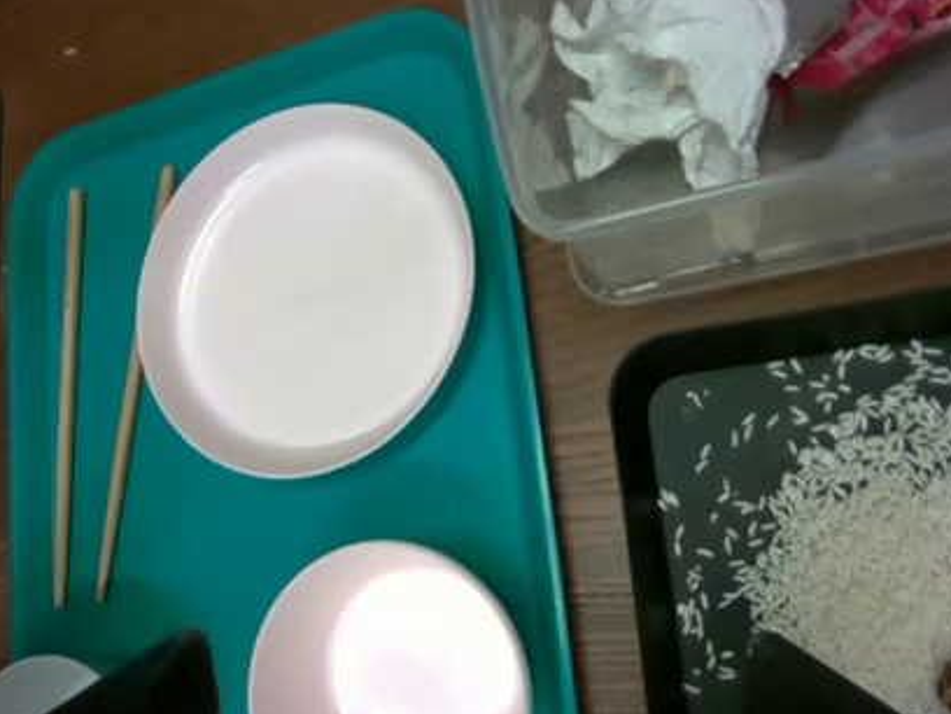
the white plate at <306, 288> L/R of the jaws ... left
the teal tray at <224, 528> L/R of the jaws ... left
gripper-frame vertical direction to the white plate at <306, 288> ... down
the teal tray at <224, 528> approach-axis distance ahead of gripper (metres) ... 0.249
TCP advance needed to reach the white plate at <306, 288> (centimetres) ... 29.8
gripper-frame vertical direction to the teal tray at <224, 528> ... down
